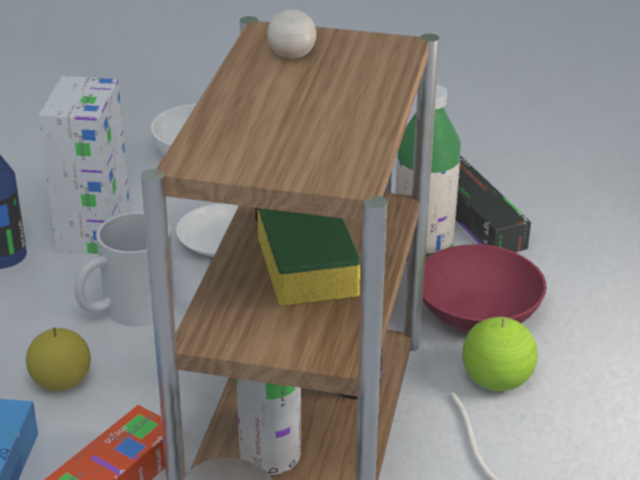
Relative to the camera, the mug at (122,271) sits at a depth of 50 inches.
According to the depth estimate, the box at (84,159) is 53 inches from the camera.
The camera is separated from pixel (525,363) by 47 inches.
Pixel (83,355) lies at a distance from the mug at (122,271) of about 4 inches.
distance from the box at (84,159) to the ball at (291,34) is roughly 15 inches
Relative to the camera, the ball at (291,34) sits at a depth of 40 inches.
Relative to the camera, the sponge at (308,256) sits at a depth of 40 inches.
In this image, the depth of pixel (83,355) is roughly 47 inches.
